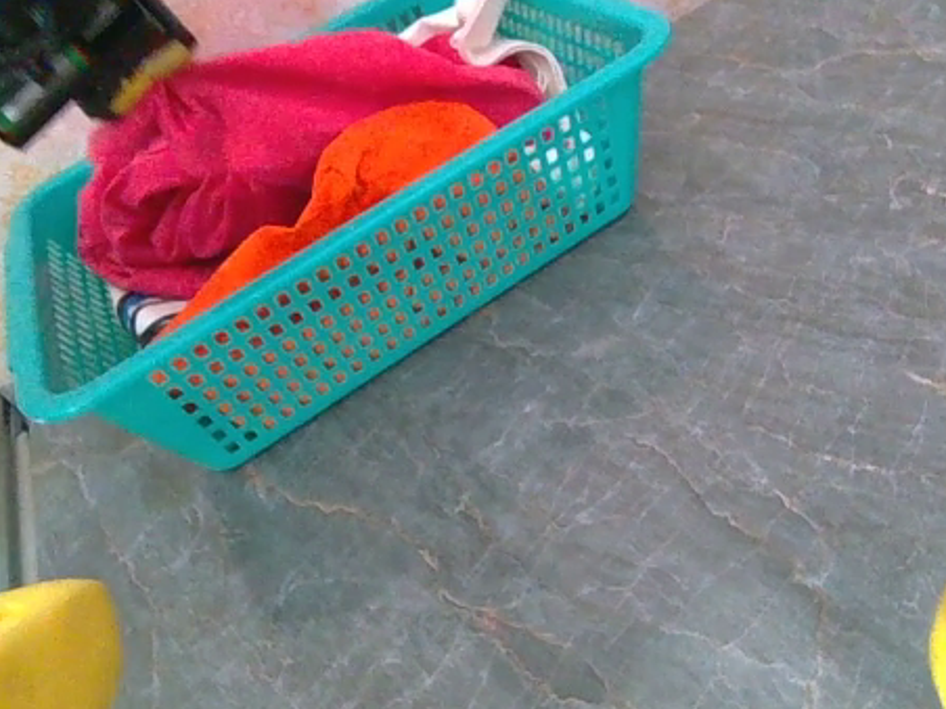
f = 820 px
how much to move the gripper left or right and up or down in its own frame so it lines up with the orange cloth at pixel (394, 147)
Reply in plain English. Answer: You'd move 0.060 m left and 0.027 m down.
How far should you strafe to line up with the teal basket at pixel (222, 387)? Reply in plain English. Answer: Something like 0.140 m left.
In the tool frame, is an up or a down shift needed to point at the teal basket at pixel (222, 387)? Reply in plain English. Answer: Move down.
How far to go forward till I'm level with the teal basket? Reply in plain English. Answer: 0.258 m or so.
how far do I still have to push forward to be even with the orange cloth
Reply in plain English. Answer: Around 0.310 m to go.
